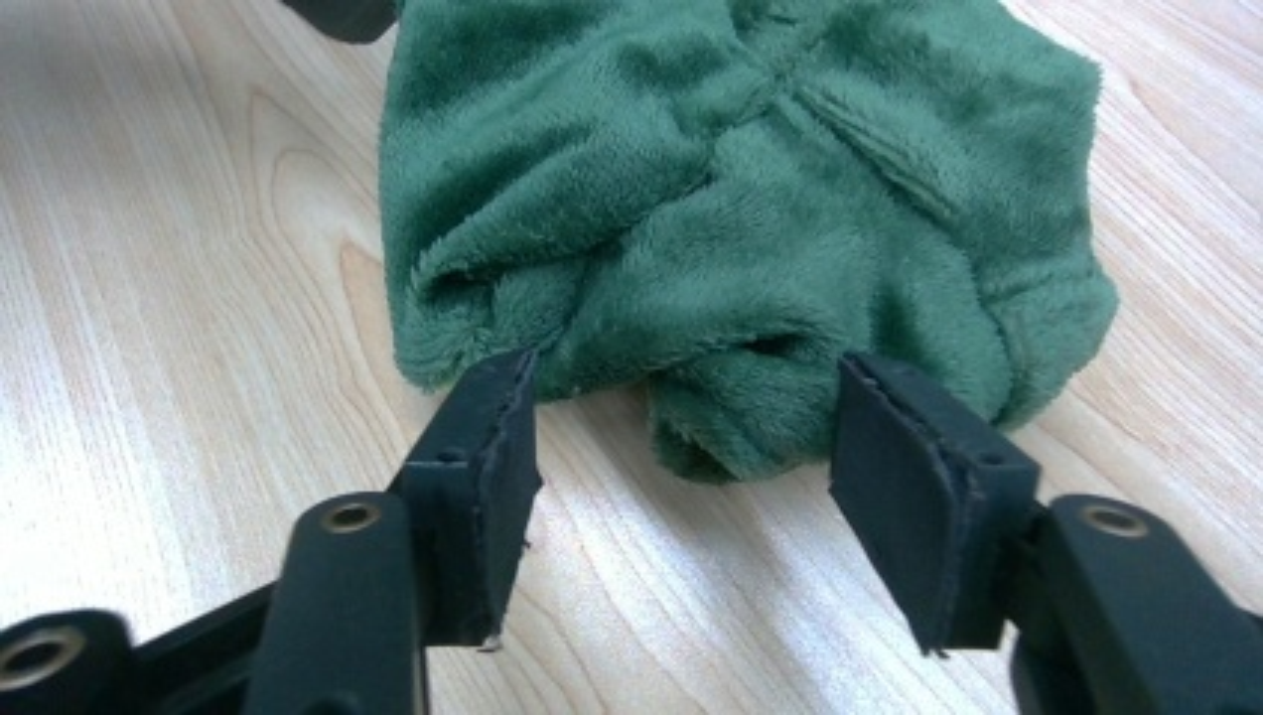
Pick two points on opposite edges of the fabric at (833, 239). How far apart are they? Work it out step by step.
Real size ≈ 13.7 cm
Opposite edges: (385, 239), (1088, 239)
Size in pixels = 1088 − 385 = 703 px
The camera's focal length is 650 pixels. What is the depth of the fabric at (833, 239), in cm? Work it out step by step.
Depth = focal length × real size ÷ size in pixels = 650 × 13.7 ÷ 703 = 12.7 cm
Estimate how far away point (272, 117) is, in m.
0.201
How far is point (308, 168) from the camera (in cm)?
19.2
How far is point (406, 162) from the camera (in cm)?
12.6
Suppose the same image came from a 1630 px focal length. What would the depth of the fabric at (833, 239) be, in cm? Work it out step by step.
Depth = focal length × real size ÷ size in pixels = 1630 × 13.7 ÷ 703 = 31.8 cm
